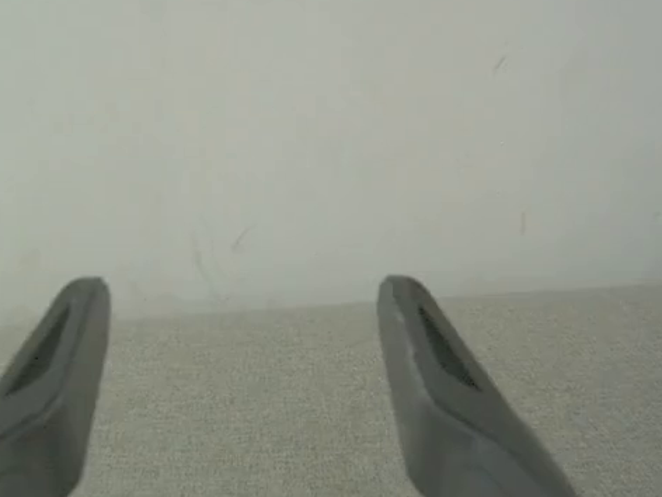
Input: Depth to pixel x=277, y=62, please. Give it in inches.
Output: 19.2
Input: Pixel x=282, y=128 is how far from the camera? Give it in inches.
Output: 20.3
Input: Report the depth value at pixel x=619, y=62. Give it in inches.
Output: 20.2
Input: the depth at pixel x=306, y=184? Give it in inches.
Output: 21.3
